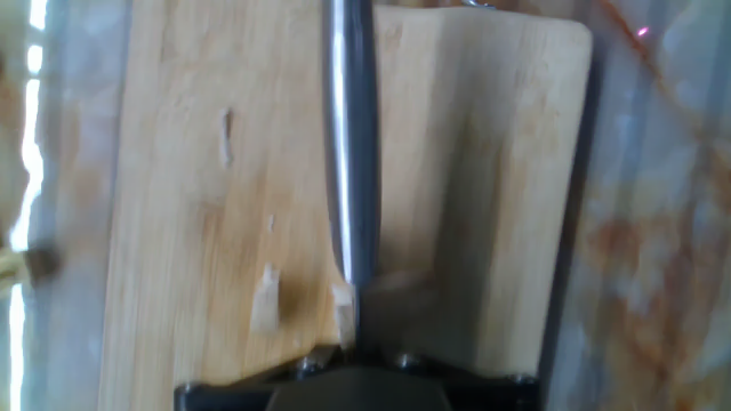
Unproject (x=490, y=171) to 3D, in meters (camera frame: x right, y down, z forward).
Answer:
(0.065, -0.015, 0.274)

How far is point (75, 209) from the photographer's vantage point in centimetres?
29.6

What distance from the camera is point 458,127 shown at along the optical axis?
27.2cm

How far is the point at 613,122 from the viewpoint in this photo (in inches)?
11.43

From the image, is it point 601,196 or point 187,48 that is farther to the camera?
point 601,196

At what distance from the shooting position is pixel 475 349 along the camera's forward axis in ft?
0.940

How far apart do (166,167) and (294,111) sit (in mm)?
75

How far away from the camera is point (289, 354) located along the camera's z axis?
0.946ft

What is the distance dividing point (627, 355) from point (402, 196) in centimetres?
16.6

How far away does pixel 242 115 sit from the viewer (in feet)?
0.896

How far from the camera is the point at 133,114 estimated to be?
0.902ft

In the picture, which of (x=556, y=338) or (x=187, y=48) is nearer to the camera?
(x=187, y=48)

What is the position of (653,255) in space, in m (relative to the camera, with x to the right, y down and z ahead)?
(0.164, 0.031, 0.299)

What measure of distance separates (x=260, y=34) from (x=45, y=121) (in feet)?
0.441

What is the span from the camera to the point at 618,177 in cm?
29.4

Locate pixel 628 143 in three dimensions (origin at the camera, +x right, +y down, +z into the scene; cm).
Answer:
(14.6, -3.2, 29.2)

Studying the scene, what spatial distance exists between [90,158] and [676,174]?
33.2 centimetres

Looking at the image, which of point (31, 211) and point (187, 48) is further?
point (31, 211)

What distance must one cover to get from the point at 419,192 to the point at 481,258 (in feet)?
0.162

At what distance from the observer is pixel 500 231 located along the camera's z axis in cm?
27.8

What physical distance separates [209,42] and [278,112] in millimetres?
50
